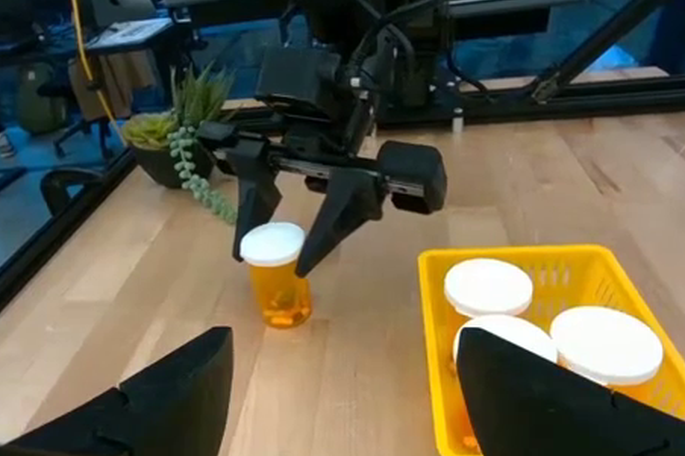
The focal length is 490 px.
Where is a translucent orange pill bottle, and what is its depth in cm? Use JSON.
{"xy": [272, 244], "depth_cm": 34.2}
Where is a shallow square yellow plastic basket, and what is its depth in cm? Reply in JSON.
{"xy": [578, 273], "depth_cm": 30.9}
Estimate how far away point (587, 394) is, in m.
0.072
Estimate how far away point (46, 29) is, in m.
2.168
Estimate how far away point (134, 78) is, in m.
2.920
